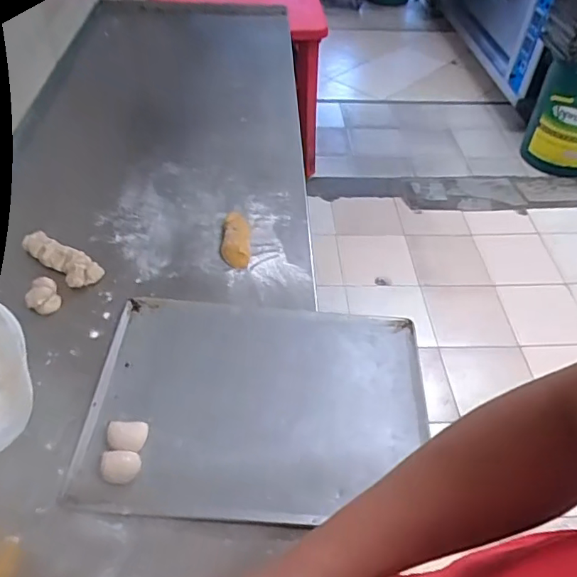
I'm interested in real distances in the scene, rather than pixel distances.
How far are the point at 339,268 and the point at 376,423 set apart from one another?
136.5cm

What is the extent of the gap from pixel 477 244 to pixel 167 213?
163.7 centimetres

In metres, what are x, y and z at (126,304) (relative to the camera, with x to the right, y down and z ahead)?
(-0.256, 0.025, 0.829)

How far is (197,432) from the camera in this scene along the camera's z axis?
2.269 feet

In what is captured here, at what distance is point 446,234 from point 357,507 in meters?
2.061

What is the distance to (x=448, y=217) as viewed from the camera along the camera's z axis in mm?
2378

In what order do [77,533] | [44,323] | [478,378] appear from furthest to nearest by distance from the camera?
[478,378] → [44,323] → [77,533]

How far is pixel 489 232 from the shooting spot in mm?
2334

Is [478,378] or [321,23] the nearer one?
[478,378]

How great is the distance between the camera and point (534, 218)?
241.8 centimetres

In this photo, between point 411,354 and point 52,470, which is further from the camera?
point 411,354

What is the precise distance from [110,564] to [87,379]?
0.831ft

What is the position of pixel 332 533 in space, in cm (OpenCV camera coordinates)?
(3.1, 17.2, 36.6)

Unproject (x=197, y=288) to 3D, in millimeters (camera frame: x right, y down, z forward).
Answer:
(-151, -1, 862)

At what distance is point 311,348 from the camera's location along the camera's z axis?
31.30 inches

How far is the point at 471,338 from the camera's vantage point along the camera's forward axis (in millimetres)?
1929

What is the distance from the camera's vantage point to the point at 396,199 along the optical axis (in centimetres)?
241.7

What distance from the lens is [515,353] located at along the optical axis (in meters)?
1.867

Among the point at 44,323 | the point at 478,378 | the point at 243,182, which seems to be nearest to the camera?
the point at 44,323

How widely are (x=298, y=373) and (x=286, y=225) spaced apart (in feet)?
1.099

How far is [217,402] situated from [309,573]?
0.390 metres

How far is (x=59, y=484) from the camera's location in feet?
2.074
